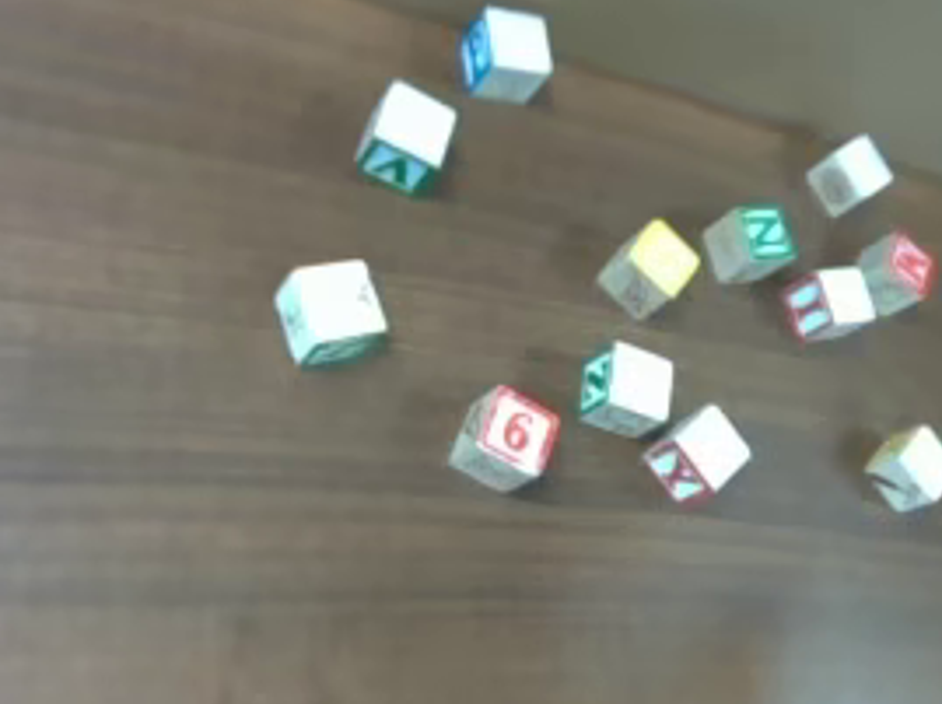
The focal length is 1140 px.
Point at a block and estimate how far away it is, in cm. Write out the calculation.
Position in the image: (330, 302)
Opposite edges: (319, 269), (346, 363)
Size in the image = sqrt((346 - 319)**2 + (363 - 269)**2) = 98 px
Actual size ~ 3.8 cm
Distance = focal length * actual size / size in the image = 1140 * 3.8 / 98 = 44.2 cm
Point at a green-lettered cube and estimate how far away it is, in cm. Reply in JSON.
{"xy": [751, 236], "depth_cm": 56.1}
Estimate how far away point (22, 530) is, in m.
0.38
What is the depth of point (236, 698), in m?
0.40
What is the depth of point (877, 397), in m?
0.62
